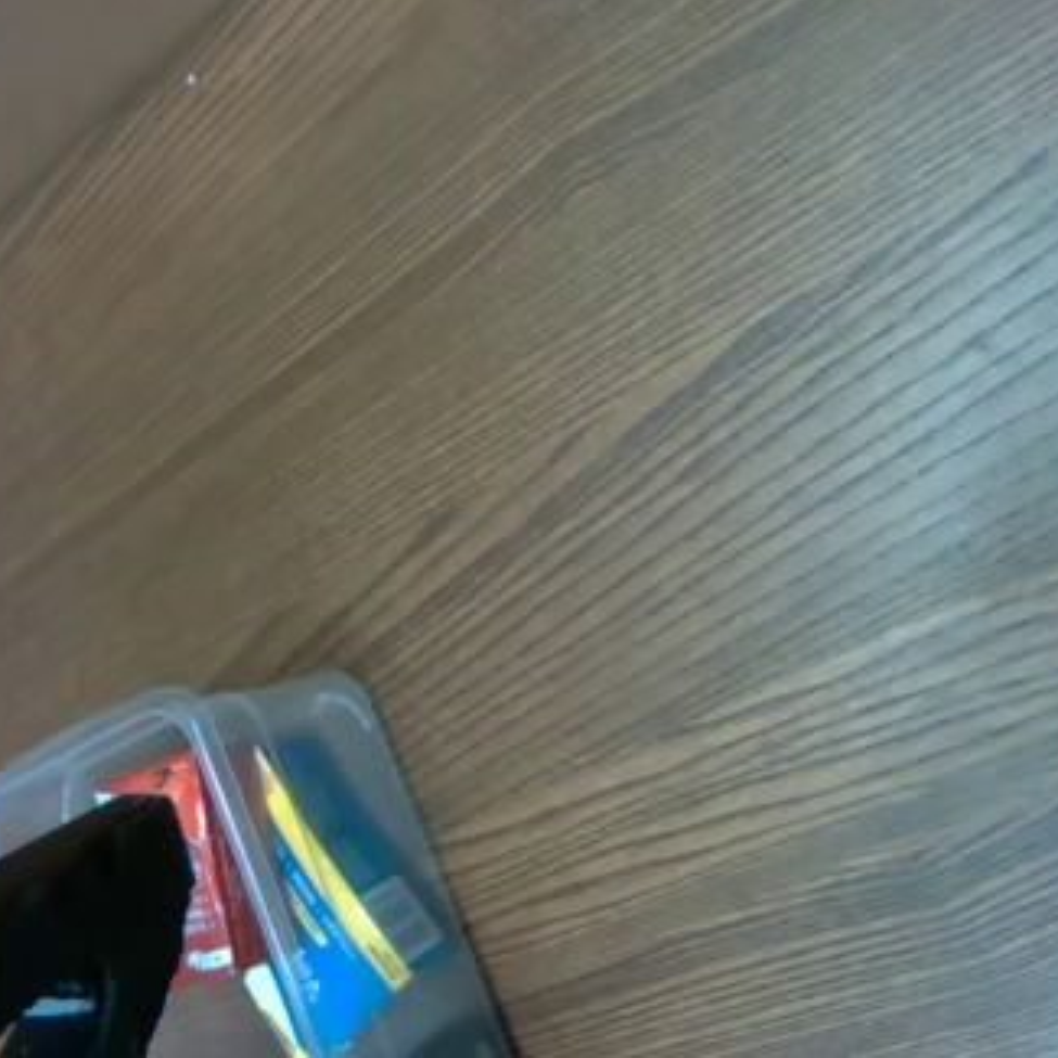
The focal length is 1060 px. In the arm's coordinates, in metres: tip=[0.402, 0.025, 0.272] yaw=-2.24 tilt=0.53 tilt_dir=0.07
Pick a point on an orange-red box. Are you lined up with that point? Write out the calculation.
Orange-red box: at (226, 919)
Spot straight below the gripper: (984, 537)
Offset right in the image ≈ -0.281 m
Offset up in the image ≈ -0.161 m
Image right, in the arm's axes = (cos(yaw), sin(yaw)) = (cos(-2.24), sin(-2.24)) = (-0.620, -0.784)
Image up, in the arm's axes = (-sin(yaw), cos(yaw)) = (0.784, -0.620)
Move = offset right × image right + offset up × image up = -0.281 × (-0.620, -0.784) + (-0.161) × (0.784, -0.620) = (0.048, 0.320) m
Target = tip + move = (0.402, 0.025) + (0.048, 0.320) = (0.450, 0.345) m
Distance to move = √(0.048² + 0.320²) = 0.324 m
Lined up (within 0.02 m)? 0.324 ≥ 0.02, so no
